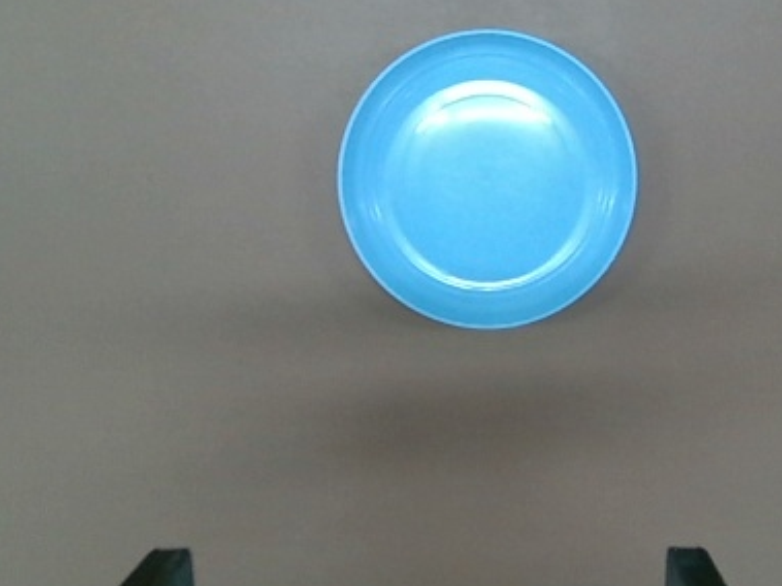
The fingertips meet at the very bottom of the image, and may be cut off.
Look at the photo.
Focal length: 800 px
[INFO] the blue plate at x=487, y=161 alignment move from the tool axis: Right by 1 cm; up by 10 cm.
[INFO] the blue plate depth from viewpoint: 55 cm.
